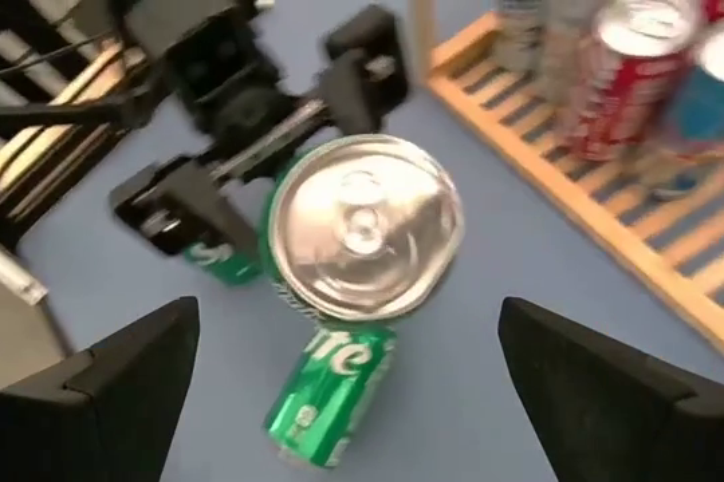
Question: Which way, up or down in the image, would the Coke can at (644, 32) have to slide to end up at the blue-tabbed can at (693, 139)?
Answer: down

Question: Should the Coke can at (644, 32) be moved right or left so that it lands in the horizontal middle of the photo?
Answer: left

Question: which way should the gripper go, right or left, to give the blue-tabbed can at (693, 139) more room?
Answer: left

